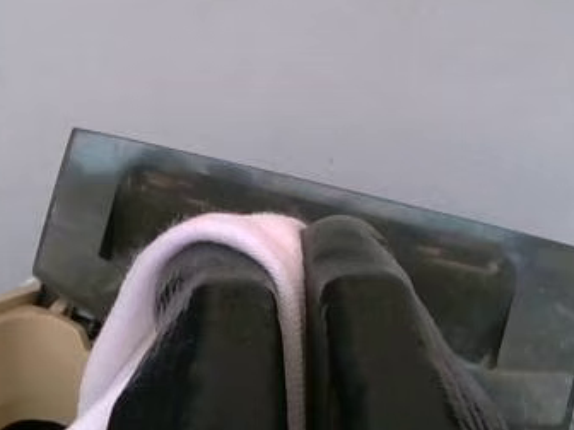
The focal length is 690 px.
depth to point (351, 31):
69.2 cm
point (137, 46) distance to camera:
73.8 cm
closest between point (525, 154) and point (180, 236):
point (180, 236)
